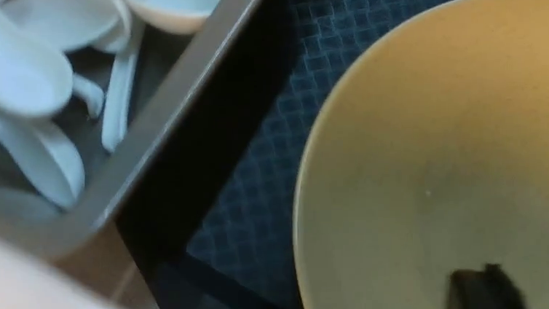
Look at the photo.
The surface at (349, 25) has a depth from the camera of 38 cm.
Measured from the camera, the surface at (177, 249) is 34 cm away.
The surface at (60, 76) and the surface at (177, 249) sit about 10 cm from each other.
The surface at (424, 7) is more remote from the camera than the surface at (461, 81) by 7 cm.
